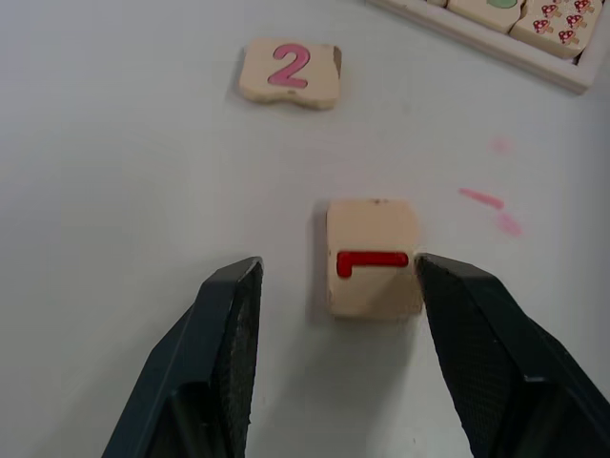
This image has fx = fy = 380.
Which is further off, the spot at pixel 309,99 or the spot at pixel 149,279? spot at pixel 309,99
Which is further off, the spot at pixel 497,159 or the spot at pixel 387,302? spot at pixel 497,159
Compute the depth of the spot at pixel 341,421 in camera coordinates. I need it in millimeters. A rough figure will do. 93
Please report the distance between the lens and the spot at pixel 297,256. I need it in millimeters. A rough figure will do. 110
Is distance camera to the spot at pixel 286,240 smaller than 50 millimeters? no
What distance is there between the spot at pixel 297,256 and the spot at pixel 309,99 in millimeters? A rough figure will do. 57
